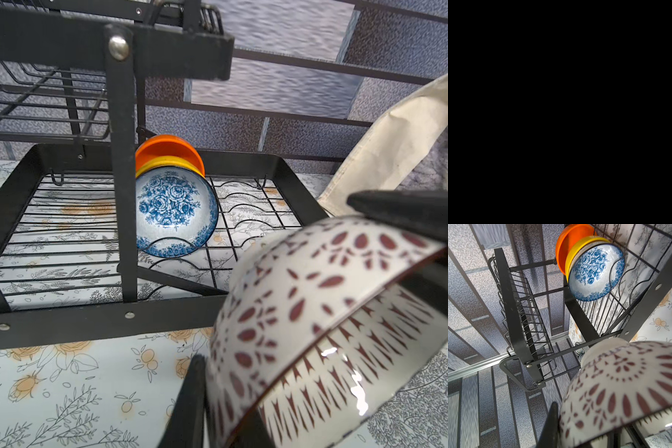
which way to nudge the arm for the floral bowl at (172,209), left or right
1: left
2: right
1: left
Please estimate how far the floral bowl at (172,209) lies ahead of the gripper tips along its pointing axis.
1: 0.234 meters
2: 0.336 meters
1: 0.234 meters
